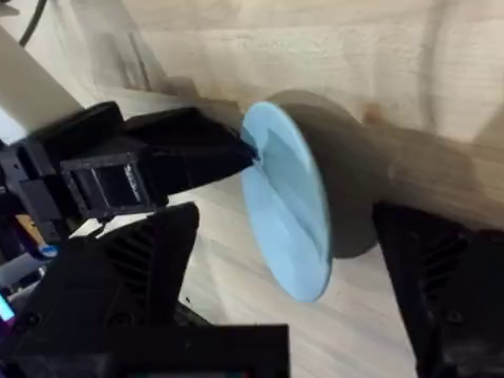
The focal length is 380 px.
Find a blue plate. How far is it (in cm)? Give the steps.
Pixel: (284, 192)
Endpoints: (262, 102), (310, 300)
Size in the image = √((310 - 262)² + (300 - 102)²) = 204 px
Real size ≈ 10.7 cm
Distance from the camera = focal length · real size / size in the image = 380 · 10.7 / 204 = 19.9 cm
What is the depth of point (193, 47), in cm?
24.8
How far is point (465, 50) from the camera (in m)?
0.144
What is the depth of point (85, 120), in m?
0.241
